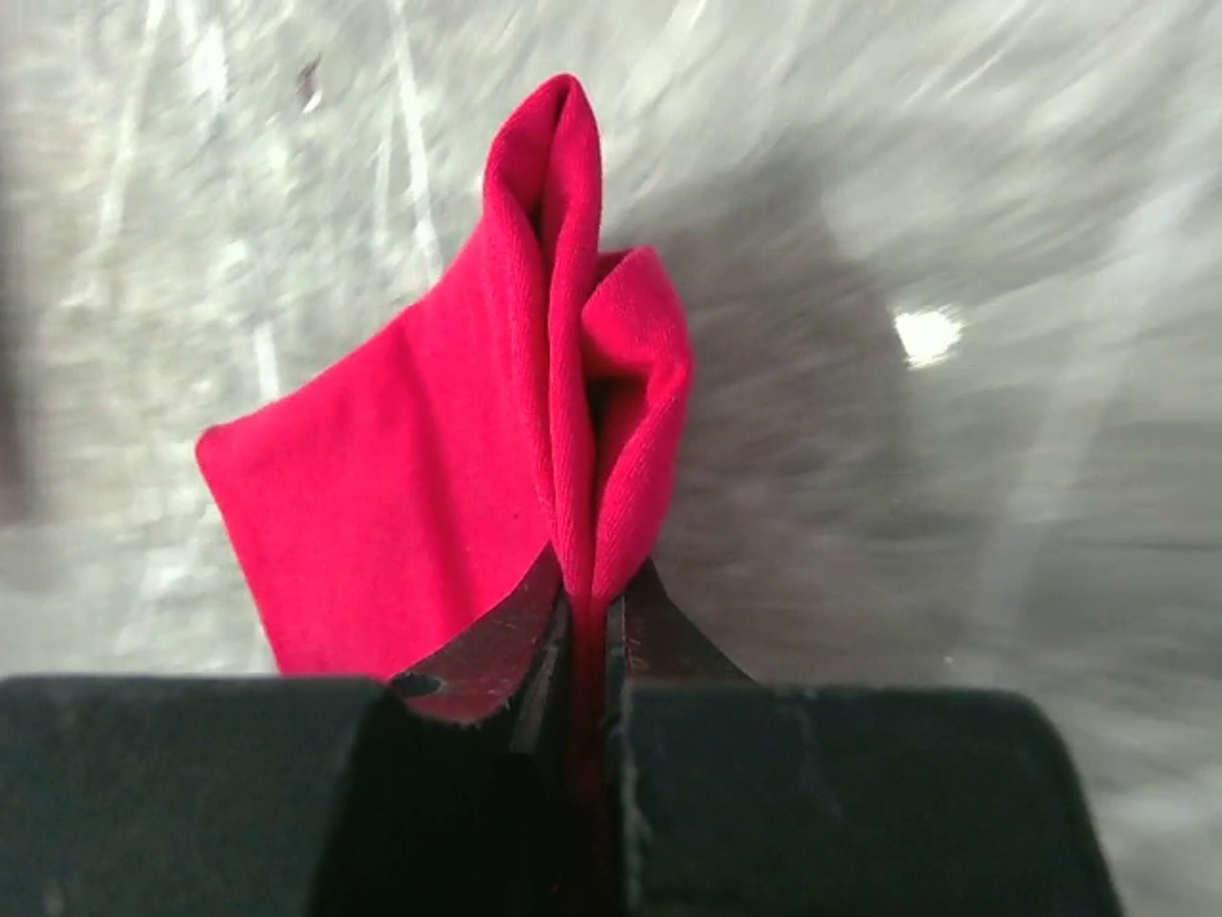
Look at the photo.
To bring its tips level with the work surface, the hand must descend 41 millimetres.
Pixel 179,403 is 0 millimetres above the work surface.
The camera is 157 millimetres above the work surface.
